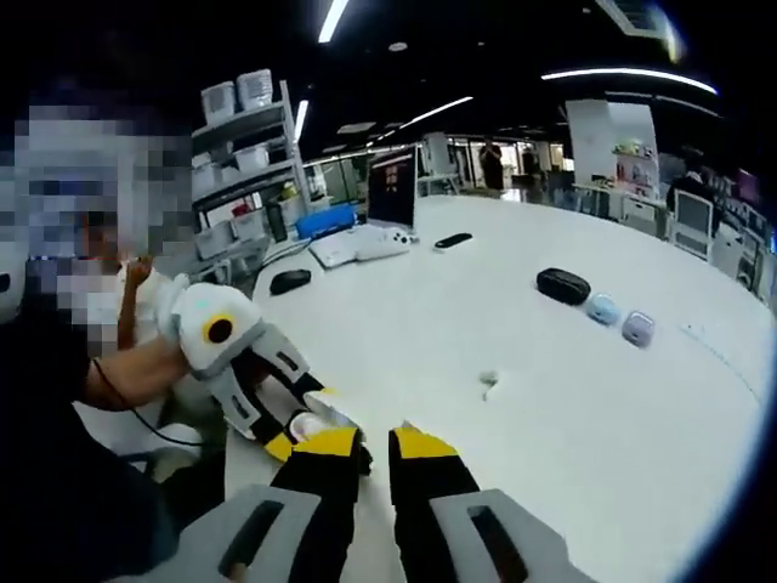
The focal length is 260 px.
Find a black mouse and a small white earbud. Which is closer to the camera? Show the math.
Black mouse: pixel (289, 281), depth ≈ 52.9 cm
Small white earbud: pixel (488, 380), depth ≈ 22.4 cm
Compare the depths: 22.4 < 52.9
Answer: small white earbud
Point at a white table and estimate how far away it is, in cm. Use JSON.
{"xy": [583, 413], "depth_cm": 15.7}
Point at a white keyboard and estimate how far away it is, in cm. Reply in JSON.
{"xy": [358, 245], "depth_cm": 61.0}
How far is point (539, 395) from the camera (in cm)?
19.1
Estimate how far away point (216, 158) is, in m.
2.348
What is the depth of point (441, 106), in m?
3.904
